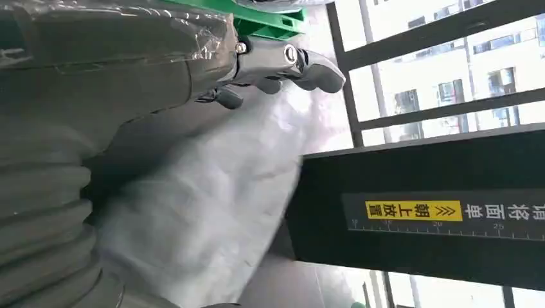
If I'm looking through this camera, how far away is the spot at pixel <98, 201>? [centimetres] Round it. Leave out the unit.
19

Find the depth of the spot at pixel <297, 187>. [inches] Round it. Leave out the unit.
14

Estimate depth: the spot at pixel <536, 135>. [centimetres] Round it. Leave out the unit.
22

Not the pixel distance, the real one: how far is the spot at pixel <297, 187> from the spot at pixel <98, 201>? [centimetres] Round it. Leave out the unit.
22

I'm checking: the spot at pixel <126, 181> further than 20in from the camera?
No

